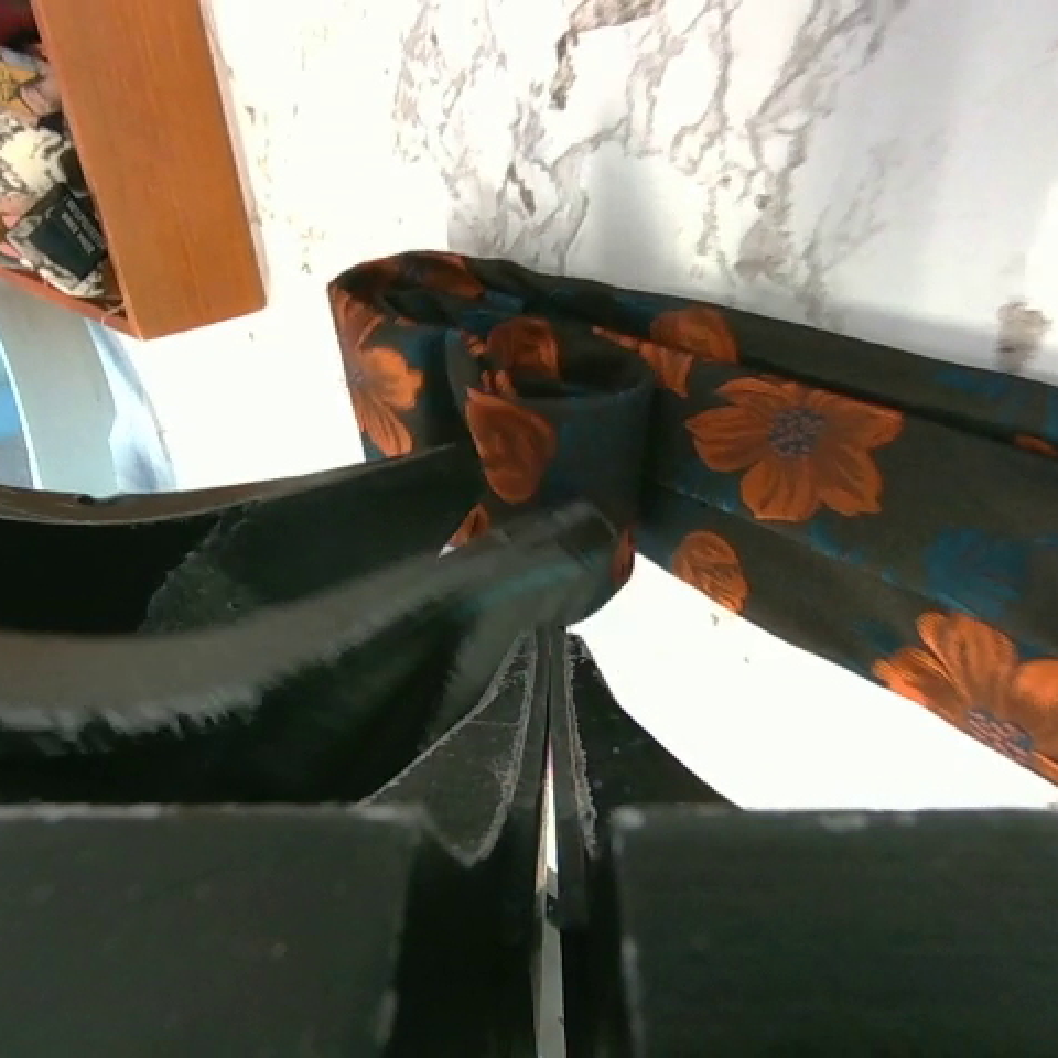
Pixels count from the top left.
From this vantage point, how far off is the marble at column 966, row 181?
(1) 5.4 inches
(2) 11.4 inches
(1) 5.4 inches
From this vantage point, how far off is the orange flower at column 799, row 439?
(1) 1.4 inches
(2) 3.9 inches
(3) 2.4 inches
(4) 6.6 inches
(4) 6.6 inches
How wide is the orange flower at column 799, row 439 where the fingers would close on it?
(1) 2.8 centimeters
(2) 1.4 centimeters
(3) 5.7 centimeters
(1) 2.8 centimeters
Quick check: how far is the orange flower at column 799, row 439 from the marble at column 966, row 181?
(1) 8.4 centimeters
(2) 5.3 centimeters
(2) 5.3 centimeters
